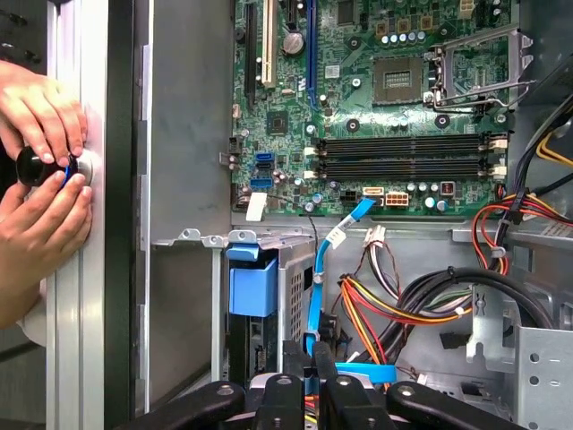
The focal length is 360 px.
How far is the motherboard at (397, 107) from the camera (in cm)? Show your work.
Physical span ≈ 24.3 cm
Endpoints: (233, 105), (510, 110)
Apparent span = √((510 - 233)² + (110 - 105)²) = 277 px
Depth = focal length · physical span / apparent span = 360 · 24.3 / 277 = 31.6 cm
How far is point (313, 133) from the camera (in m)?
0.331
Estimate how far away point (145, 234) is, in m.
0.208
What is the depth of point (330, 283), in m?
0.335
